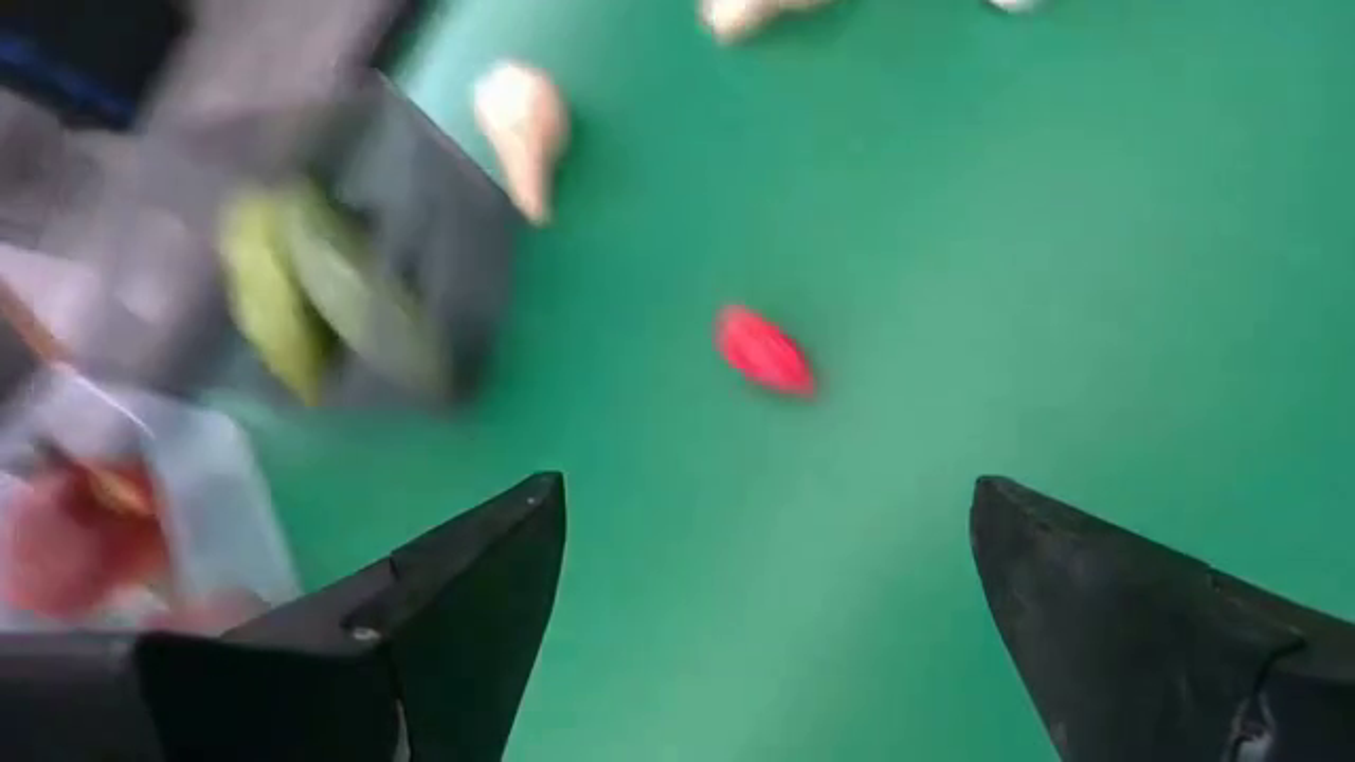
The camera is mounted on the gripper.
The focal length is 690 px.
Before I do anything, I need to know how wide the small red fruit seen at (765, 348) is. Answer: 0.022 m
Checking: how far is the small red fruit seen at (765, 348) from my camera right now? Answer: 0.258 m
